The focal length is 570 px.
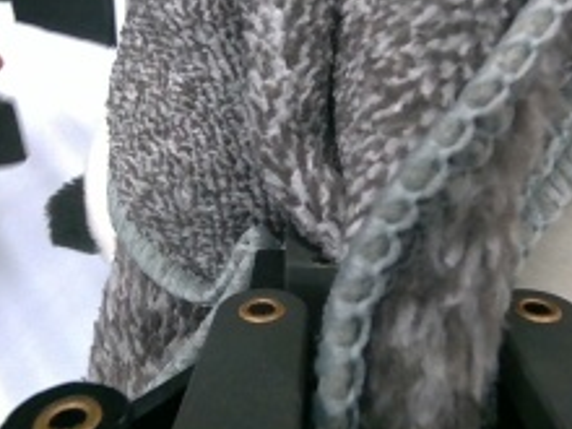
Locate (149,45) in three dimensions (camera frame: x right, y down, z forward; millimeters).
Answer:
(-28, -35, 115)

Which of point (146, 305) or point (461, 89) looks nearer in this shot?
point (461, 89)

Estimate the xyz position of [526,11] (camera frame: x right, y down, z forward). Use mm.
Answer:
(28, -24, 63)

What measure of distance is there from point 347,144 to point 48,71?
1.151 ft

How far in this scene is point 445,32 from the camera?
0.067 metres

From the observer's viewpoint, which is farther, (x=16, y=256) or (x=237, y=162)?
(x=16, y=256)

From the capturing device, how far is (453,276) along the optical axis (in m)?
0.066

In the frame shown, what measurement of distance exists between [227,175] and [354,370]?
5.0cm

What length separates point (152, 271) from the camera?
0.398 feet

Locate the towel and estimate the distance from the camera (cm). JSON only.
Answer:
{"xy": [380, 136], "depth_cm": 7.2}

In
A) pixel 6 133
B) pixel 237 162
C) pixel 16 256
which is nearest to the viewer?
pixel 237 162

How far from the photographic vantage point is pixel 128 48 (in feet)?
0.399

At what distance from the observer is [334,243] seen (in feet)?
0.273

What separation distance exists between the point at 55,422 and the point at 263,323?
0.026m

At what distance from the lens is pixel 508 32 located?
64 mm

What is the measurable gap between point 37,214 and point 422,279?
0.296 m

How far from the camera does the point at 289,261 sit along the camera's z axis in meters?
0.086

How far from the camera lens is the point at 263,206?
10.1 centimetres
